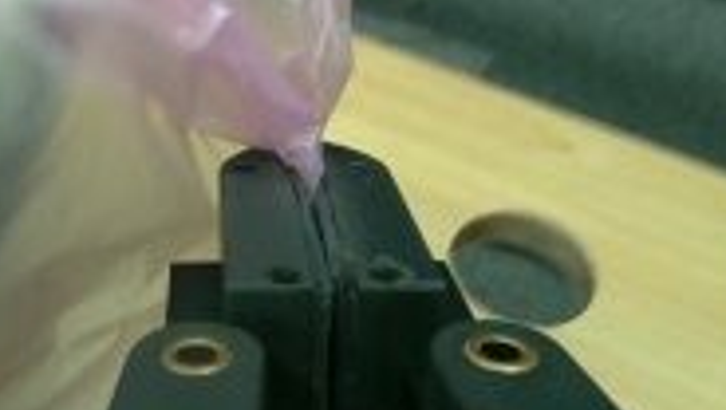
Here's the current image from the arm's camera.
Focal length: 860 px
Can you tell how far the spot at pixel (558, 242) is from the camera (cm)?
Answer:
The spot at pixel (558, 242) sits about 32.5 centimeters away.
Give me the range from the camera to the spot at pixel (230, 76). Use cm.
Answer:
It's about 10.9 centimeters away.
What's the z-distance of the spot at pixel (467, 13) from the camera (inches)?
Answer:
58.3 inches, roughly.
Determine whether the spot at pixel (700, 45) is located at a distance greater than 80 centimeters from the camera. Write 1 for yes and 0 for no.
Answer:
1
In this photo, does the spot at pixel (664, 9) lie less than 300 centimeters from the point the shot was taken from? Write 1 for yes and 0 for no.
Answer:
1
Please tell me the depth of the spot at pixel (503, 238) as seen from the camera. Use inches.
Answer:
The camera is 13.0 inches from the spot at pixel (503, 238).
